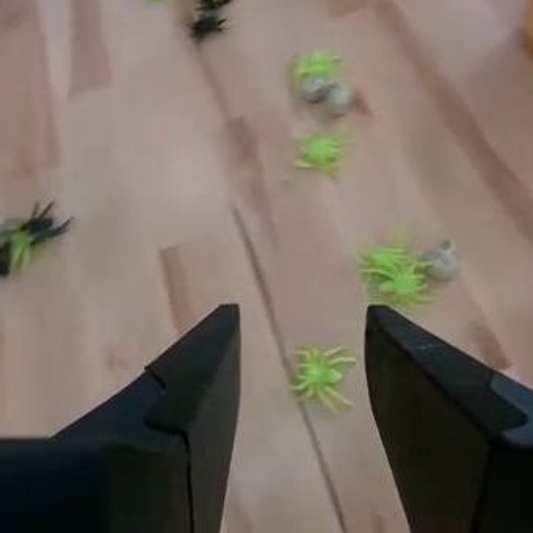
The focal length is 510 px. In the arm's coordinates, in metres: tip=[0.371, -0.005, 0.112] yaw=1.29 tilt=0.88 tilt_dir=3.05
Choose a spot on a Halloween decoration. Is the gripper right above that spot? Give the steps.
Halloween decoration: pixel (319, 372)
Where the gripper would land: (355, 423)
Error right in the picture ≈ -0.013 m
Error up in the picture ≈ 0.021 m
Picture right, in the arm's axes = (cos(yaw), sin(yaw)) = (cos(1.29), sin(1.29)) = (0.277, 0.961)
Picture up, in the arm's axes = (-sin(yaw), cos(yaw)) = (-0.961, 0.277)
Move = error right * picture right + error up * picture up = -0.013 * (0.277, 0.961) + 0.021 * (-0.961, 0.277) = (-0.024, -0.007) m
Target = tip + move = (0.371, -0.005) + (-0.024, -0.007) = (0.347, -0.012) m
Distance to move = sqrt((-0.024)^2 + (-0.007)^2) = 0.025 m
Lined up (within 0.02 m)? 0.025 >= 0.02, so no
